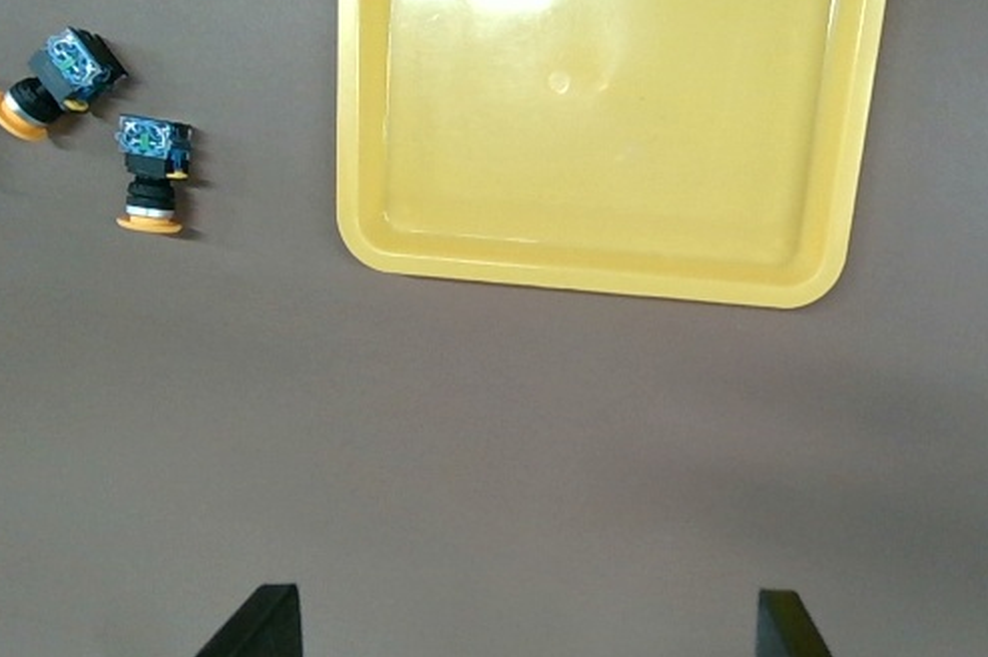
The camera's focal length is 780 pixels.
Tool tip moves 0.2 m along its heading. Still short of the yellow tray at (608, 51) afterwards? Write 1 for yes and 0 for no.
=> 1
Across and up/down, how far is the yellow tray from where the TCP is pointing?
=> right: 0.027 m, up: 0.196 m
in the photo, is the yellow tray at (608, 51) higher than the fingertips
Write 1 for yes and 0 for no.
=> 1
